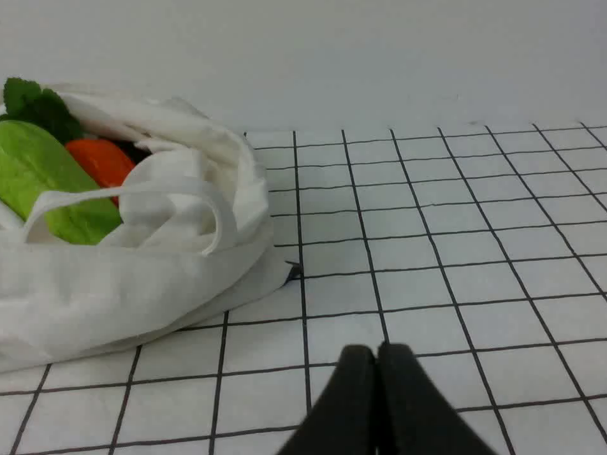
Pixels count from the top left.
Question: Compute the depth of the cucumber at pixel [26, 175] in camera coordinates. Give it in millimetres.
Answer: 318 millimetres from the camera.

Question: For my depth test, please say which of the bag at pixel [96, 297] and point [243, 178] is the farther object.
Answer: My answer is point [243, 178].

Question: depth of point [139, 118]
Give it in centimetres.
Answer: Roughly 38.0 centimetres.

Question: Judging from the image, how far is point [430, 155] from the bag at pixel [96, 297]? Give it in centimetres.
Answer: Close to 33.5 centimetres.

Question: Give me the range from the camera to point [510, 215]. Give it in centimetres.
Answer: Close to 43.7 centimetres.

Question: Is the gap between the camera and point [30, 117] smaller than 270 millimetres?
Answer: nope

